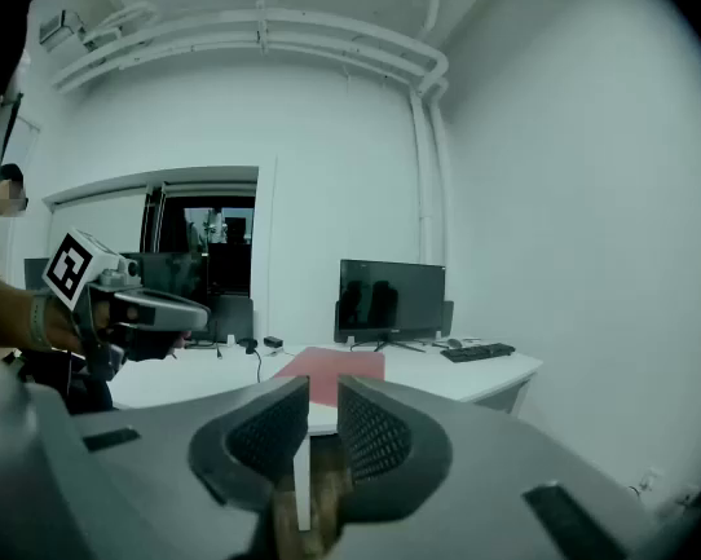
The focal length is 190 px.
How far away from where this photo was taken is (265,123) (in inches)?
40.33

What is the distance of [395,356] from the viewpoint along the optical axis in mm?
978

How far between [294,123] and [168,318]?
146.2cm

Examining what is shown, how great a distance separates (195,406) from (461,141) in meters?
1.922

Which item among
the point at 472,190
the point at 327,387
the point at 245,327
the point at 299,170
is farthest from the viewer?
the point at 472,190

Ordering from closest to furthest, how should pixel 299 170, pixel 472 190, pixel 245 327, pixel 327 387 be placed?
1. pixel 327 387
2. pixel 245 327
3. pixel 299 170
4. pixel 472 190

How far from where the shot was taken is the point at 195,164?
895 mm

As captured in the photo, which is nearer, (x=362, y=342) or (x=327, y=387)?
(x=327, y=387)

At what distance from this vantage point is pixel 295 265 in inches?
43.52

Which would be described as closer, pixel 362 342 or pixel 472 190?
pixel 362 342

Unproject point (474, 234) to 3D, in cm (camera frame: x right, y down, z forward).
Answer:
(90.5, -32.9, 131.4)

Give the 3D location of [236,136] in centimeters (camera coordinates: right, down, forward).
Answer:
(-71.1, -93.9, 96.7)

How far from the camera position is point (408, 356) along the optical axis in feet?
3.230

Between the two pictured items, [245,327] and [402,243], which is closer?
[245,327]

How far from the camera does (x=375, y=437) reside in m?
0.072

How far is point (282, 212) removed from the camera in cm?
108.0

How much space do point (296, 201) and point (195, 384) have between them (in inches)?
41.68

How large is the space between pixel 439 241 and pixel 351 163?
32.56 inches

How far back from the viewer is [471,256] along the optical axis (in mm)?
1347

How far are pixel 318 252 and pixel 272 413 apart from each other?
1.108 m

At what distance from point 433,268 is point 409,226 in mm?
380

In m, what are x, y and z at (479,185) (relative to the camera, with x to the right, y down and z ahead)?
(0.928, -0.667, 1.213)

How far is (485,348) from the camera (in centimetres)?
100.5
